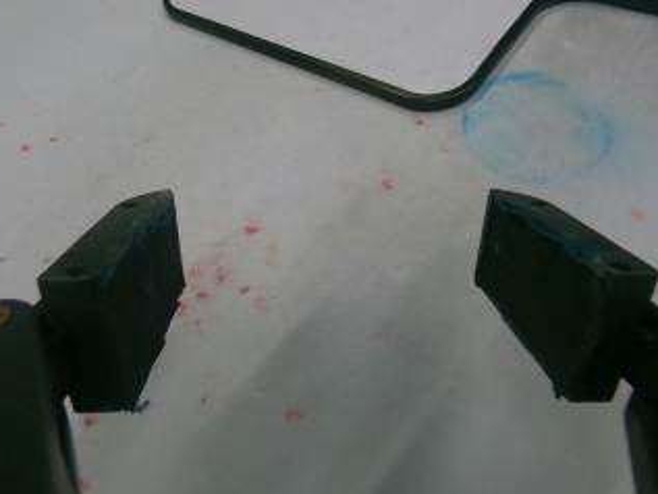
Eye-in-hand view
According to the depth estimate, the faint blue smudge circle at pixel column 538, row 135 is 0.145 meters from the camera.
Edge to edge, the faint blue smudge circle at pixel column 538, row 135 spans 0.044 meters.
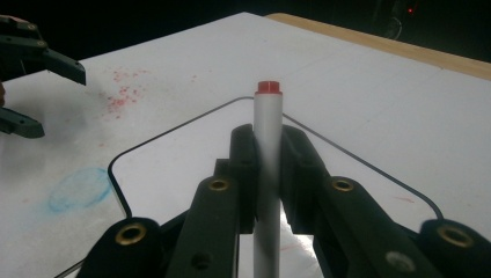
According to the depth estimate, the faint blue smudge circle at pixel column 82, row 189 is 0.202 meters from the camera.
